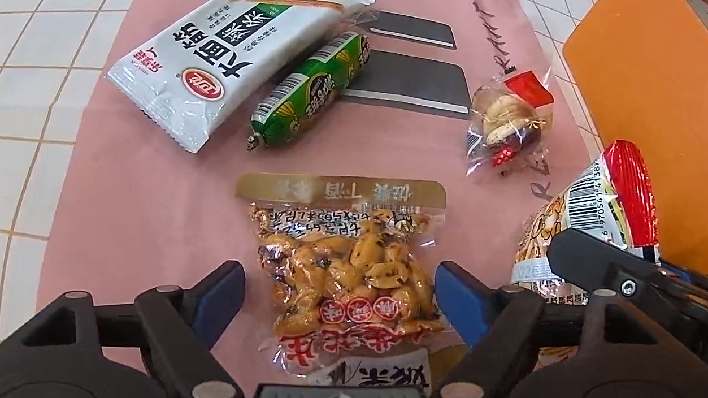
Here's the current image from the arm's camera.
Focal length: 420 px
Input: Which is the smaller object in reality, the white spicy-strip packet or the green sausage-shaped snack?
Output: The green sausage-shaped snack.
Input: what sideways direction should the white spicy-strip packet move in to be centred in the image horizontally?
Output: Right.
